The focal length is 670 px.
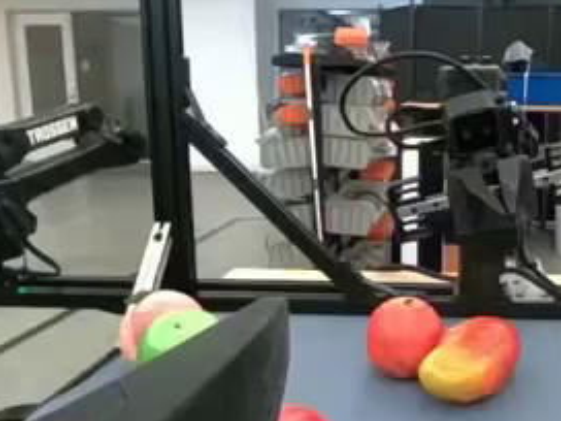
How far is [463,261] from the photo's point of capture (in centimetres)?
72.6

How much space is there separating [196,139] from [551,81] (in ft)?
11.955

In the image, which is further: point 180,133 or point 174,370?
point 180,133

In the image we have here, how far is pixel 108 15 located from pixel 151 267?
5.063m

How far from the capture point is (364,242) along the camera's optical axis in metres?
2.972

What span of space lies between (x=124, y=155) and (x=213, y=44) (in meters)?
4.626

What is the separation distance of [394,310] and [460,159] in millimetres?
153

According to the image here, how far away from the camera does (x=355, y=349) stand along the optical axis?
0.669 metres

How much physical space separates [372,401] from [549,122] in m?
3.831

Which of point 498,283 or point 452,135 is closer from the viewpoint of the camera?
point 452,135

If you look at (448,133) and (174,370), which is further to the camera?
(448,133)

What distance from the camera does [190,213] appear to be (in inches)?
31.88

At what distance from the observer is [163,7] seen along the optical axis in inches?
29.90

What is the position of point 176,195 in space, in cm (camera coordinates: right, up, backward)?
(-11.3, 1.8, -79.6)

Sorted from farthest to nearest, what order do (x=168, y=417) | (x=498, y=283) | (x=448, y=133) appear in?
1. (x=498, y=283)
2. (x=448, y=133)
3. (x=168, y=417)

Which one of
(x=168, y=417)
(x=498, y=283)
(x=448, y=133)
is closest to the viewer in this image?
(x=168, y=417)

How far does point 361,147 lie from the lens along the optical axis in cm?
279.1

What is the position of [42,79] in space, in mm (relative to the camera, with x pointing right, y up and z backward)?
(-1757, 996, -5512)

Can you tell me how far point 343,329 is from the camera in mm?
725

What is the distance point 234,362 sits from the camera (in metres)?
0.084

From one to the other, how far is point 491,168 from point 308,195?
88.44 inches

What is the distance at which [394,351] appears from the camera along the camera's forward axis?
1.943 feet

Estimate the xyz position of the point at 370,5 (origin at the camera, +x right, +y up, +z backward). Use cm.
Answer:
(70.8, 160.7, -517.6)
